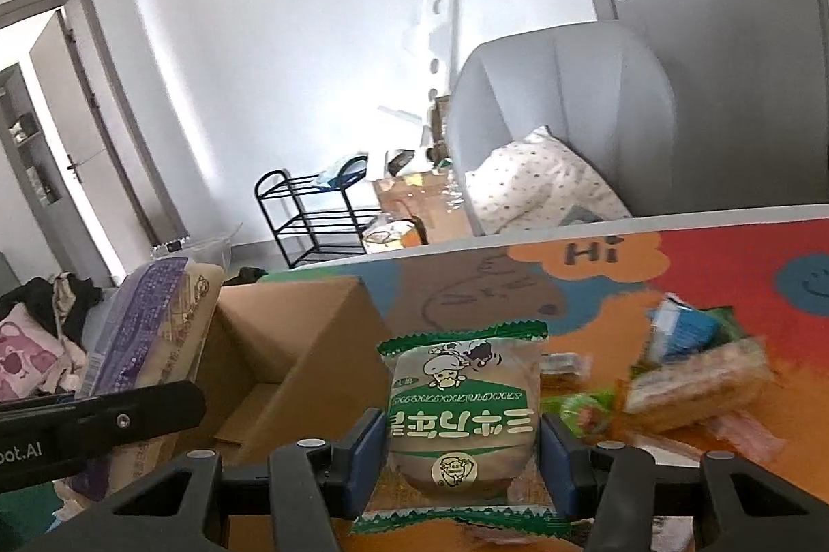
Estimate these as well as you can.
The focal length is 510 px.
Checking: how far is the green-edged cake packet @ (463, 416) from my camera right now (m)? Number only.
0.13

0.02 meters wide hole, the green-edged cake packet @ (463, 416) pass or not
No

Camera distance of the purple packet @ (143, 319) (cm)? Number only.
16

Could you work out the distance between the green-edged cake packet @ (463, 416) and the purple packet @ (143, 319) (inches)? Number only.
5

